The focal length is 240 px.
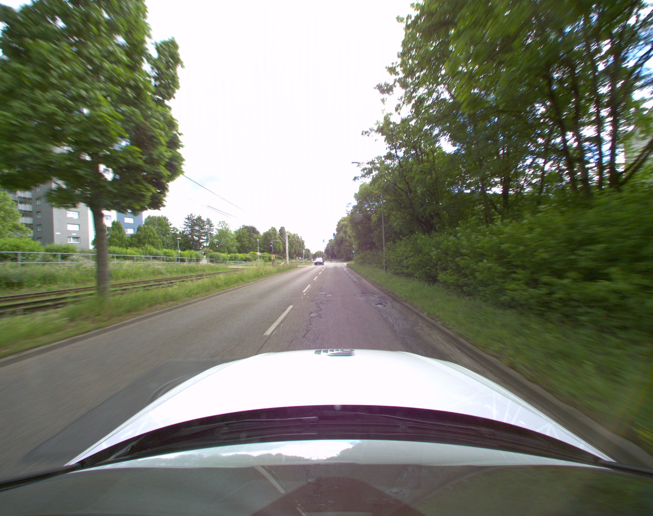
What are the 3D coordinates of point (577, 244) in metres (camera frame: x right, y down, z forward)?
(4.76, -0.23, 4.72)

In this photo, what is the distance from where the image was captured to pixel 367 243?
37295 millimetres

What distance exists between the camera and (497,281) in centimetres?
561

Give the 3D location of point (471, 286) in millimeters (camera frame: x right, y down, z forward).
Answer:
(4192, 891, 7285)

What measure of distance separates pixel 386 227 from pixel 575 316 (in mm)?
16829

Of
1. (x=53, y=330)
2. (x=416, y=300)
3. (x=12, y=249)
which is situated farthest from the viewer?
(x=12, y=249)

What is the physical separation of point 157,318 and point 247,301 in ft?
9.33

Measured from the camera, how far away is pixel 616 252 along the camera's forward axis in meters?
3.73

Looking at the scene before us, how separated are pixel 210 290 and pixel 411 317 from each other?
8.78 metres

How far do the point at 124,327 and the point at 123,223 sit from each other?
2899 inches

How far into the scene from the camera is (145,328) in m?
5.60

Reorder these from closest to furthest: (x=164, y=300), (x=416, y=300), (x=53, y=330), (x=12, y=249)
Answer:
1. (x=53, y=330)
2. (x=416, y=300)
3. (x=164, y=300)
4. (x=12, y=249)

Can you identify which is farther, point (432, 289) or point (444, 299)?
point (432, 289)

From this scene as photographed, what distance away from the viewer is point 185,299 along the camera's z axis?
866 centimetres

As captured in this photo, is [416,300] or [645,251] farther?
[416,300]

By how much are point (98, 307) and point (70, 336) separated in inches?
76.5

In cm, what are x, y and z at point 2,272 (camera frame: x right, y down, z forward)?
(-1550, 77, 1154)

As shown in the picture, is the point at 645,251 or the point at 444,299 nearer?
the point at 645,251

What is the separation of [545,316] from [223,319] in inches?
279

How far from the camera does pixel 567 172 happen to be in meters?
6.30

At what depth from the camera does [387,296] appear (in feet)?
30.7

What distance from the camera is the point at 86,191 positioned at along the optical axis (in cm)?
628

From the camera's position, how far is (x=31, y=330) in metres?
4.60
